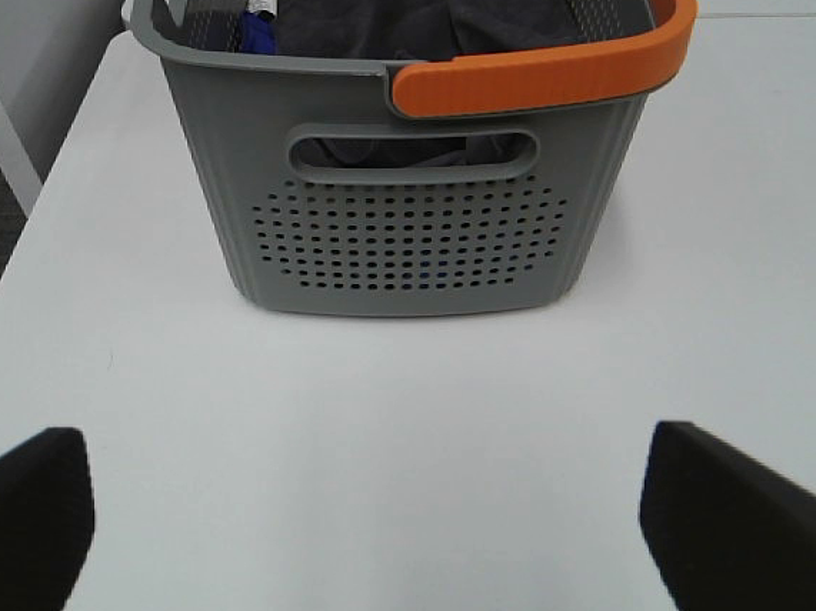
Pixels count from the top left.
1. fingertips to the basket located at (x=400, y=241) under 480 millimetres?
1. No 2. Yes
2
